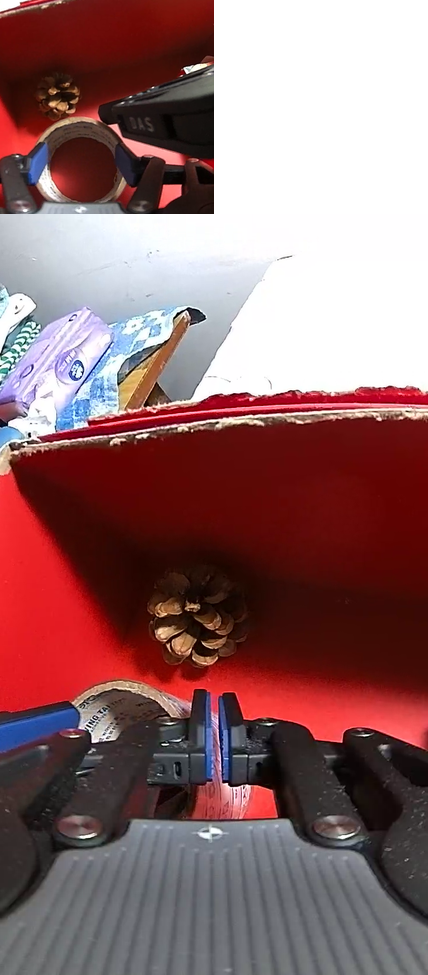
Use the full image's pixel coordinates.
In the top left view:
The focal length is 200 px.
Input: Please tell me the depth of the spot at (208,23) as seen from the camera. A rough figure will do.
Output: 23 cm.
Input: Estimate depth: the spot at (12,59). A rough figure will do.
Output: 19 cm.
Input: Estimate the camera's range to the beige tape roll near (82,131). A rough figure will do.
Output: 20 cm.
